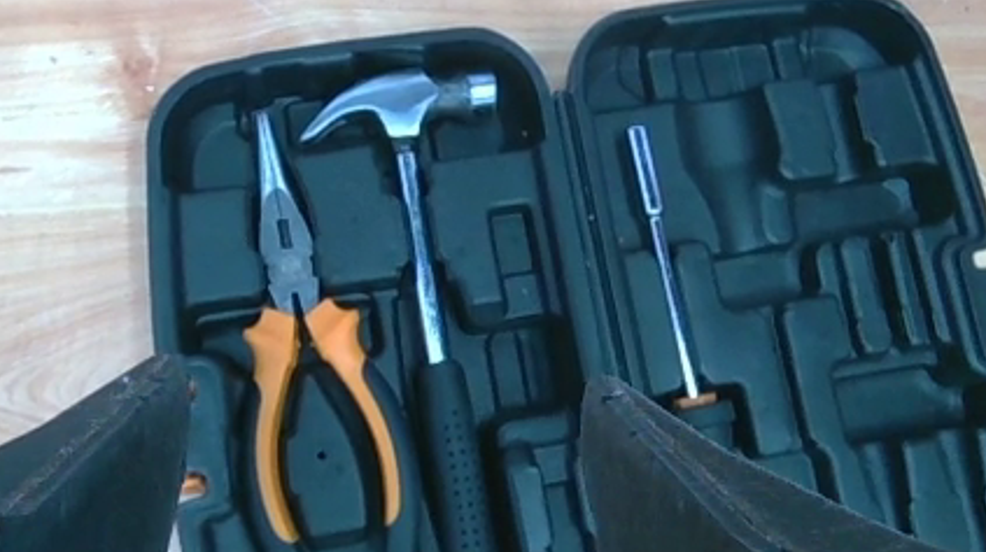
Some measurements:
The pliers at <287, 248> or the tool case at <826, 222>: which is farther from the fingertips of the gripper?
tool case
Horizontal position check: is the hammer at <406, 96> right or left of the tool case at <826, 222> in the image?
left
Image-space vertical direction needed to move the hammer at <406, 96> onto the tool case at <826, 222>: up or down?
down
